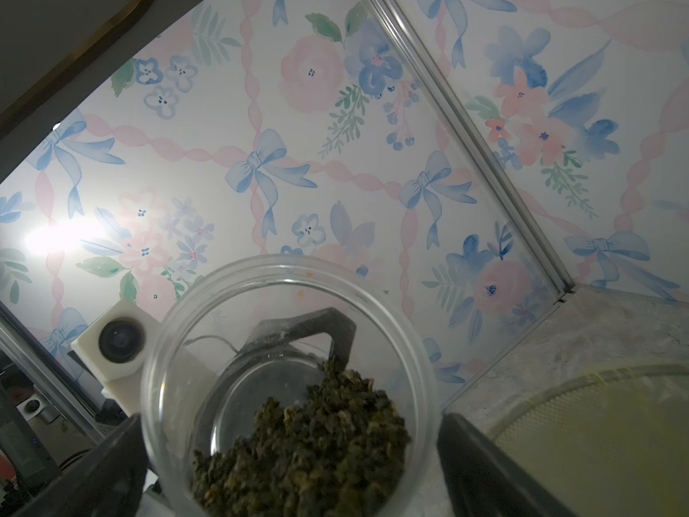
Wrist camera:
(1) Depth estimate for pixel [350, 8], please. Measure in inches. A rough figure will do. Digits only.
Solution: 25
(2) Pick the nearer of pixel [545, 200] and pixel [139, 215].
Solution: pixel [139, 215]
(3) Estimate how far from the lens pixel [227, 135] is. Measure in inches. A rough figure will do. Digits only.
Solution: 23
(4) distance camera pixel [531, 203]
Measure in inches. A rough figure will do. Digits only.
Solution: 29
(5) Let me know the depth of pixel [330, 160]. Measure in inches. A rough figure will do. Digits only.
Solution: 26
(6) Check whether the distance from the camera to pixel [643, 364] is below 6 in.
Solution: Nope.
(7) Estimate the real-world distance between pixel [227, 135] and pixel [643, 364]. Measure in inches. A rough figure will do. Digits only.
Solution: 25
